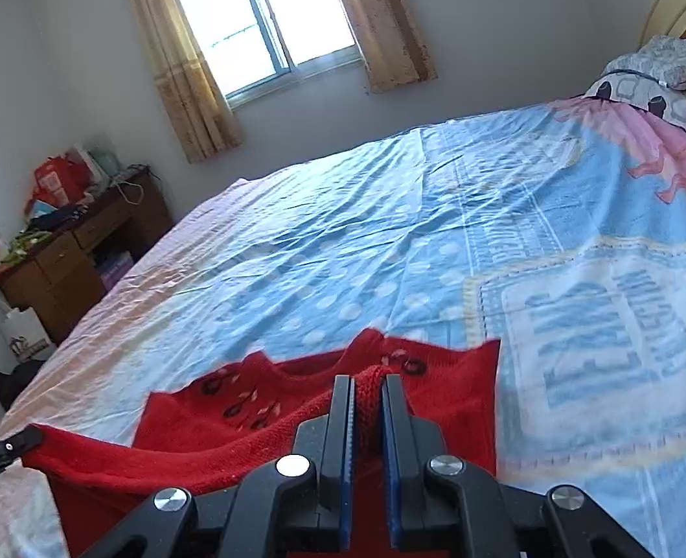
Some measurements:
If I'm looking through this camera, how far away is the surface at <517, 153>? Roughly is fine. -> The surface at <517, 153> sits about 79 cm away.
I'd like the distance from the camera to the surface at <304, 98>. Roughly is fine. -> Approximately 202 cm.
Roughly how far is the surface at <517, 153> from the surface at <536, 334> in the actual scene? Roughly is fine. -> Around 57 cm.
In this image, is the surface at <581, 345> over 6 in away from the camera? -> yes
